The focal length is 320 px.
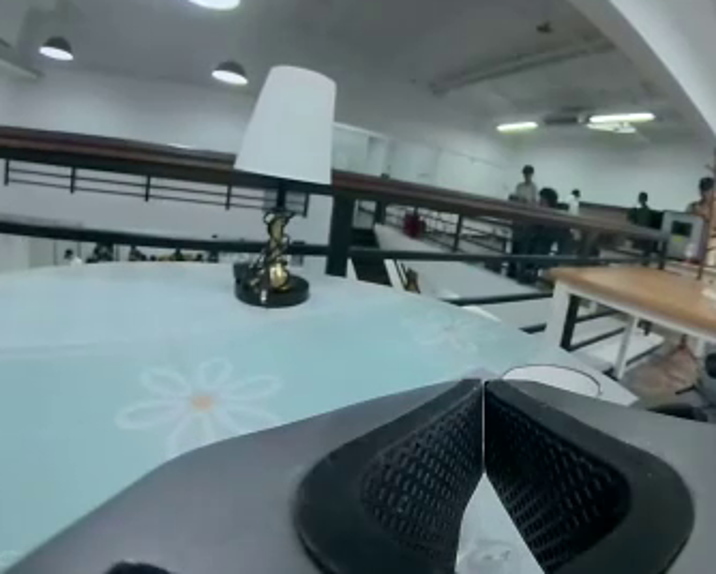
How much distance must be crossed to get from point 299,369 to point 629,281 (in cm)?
125.9

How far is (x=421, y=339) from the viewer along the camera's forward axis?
49.2 cm

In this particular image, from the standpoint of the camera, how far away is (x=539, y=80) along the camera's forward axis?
3.84 m

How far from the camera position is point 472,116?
513.7cm

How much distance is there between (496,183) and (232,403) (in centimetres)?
587.9

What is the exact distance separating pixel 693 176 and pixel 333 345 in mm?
6059

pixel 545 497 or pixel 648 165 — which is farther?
pixel 648 165

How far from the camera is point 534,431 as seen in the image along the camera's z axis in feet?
0.25

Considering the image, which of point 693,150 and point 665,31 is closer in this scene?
point 665,31

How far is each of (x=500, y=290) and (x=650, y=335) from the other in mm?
1734

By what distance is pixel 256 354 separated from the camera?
414 mm

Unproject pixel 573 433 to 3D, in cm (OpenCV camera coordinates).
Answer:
(4.7, 3.7, 6.4)

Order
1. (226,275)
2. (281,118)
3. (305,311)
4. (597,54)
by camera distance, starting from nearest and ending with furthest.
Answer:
(281,118), (305,311), (226,275), (597,54)

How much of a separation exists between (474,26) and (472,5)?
0.47 m

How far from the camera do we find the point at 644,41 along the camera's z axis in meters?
1.00

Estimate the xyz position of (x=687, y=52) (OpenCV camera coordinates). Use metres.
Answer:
(2.327, -1.728, 1.162)

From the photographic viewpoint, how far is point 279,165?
47.6 cm

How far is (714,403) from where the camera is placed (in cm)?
12.2

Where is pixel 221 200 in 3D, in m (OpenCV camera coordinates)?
(-2.252, -1.315, 5.334)

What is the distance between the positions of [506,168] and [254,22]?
4.76 m

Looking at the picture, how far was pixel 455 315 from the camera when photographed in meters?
0.59

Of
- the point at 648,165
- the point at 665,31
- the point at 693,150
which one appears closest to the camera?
the point at 665,31

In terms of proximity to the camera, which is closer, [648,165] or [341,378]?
[341,378]
